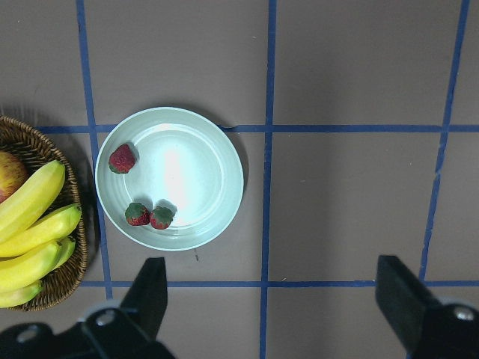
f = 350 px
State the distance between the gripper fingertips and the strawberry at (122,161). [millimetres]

340 mm

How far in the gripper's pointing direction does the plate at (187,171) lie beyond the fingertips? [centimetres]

32.2 cm

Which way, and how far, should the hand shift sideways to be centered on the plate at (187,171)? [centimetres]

left by 9.9 cm

